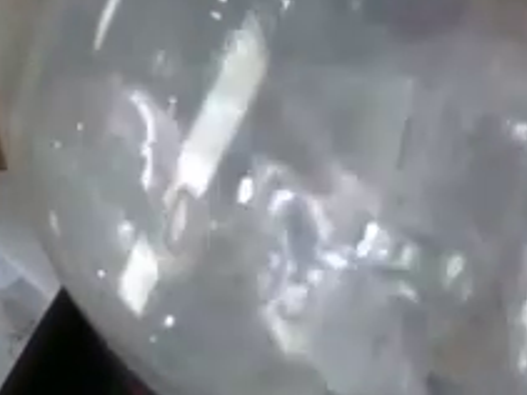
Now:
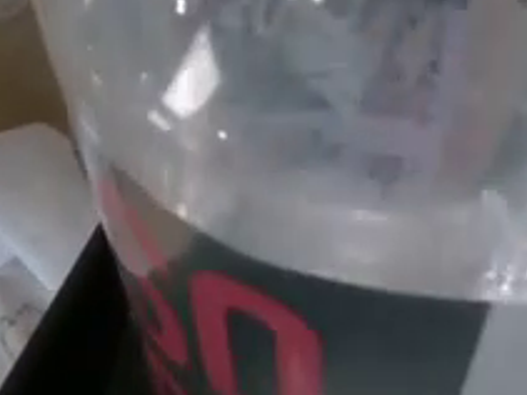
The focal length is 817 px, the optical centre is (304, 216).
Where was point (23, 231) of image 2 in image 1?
[24, 255]
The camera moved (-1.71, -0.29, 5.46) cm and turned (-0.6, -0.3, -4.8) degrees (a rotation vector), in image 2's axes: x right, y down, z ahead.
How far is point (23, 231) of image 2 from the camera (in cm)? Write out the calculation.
Match in image 1: (24, 255)
Lens distortion: small
Corrected for the turn = (24, 255) rotated by (0.6, 0.3, 4.8) degrees = (27, 223)
Parallax in y = 223 - 231 = -8 px, too small to triangulate
Depth ≈ 31.9 cm
